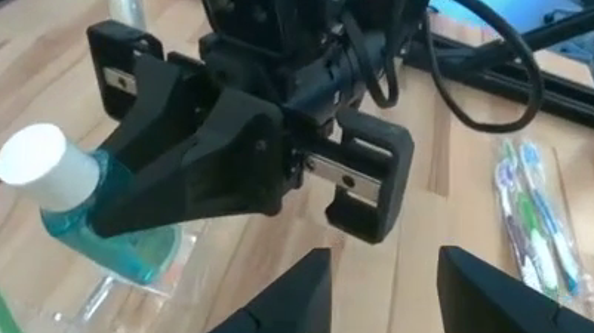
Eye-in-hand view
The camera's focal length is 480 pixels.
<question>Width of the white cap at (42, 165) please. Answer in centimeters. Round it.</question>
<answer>2 cm</answer>
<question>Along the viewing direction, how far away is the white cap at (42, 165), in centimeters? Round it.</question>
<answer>15 cm</answer>
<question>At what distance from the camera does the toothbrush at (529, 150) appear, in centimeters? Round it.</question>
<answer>54 cm</answer>
